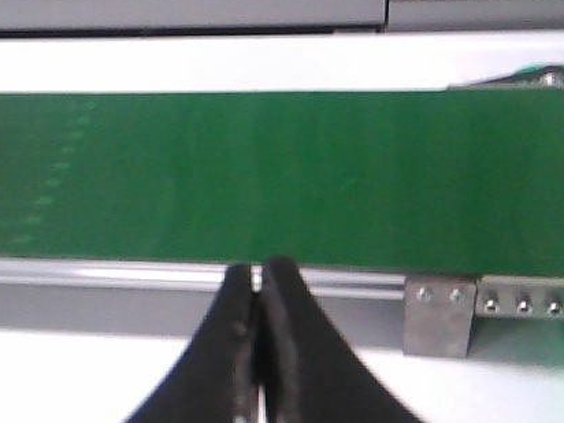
Q1. Check whether the green conveyor belt at <482, 180> sits less than 20 centimeters away from the jaw tips. True or false?
A1. False.

